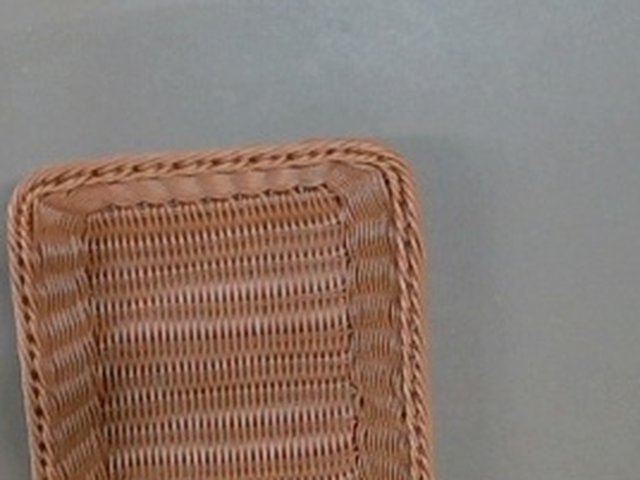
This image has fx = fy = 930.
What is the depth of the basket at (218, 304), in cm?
56.1
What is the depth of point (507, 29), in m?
0.589
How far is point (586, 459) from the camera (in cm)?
61.8
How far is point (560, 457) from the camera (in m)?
0.618
